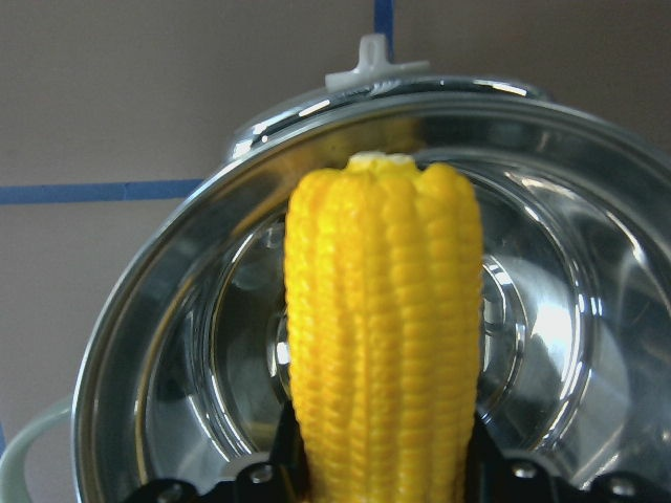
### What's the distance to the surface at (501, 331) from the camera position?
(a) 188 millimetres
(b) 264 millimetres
b

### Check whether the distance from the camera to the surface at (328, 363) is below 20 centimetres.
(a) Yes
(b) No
a

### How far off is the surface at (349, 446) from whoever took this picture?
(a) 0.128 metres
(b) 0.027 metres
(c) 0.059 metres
a

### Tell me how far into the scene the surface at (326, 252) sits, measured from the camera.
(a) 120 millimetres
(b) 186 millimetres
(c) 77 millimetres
a

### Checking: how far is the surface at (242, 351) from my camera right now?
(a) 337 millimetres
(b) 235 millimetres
b

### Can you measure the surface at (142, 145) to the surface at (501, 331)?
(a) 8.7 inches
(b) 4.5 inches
a

